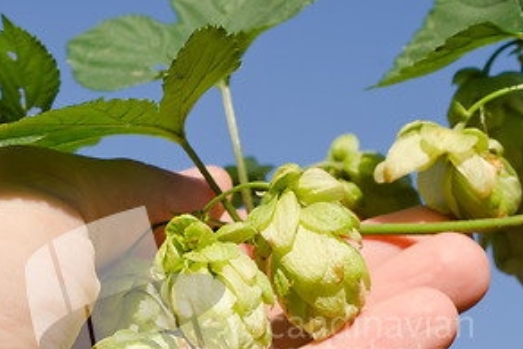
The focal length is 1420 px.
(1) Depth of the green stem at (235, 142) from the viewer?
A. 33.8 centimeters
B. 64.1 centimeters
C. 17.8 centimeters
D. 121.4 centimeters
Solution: A
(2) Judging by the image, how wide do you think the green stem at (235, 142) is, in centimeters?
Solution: 0.2 centimeters
